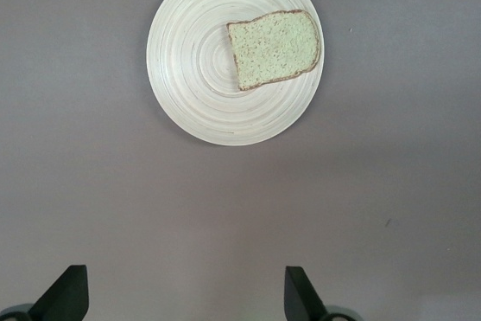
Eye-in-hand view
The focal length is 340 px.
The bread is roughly 14.0cm across.
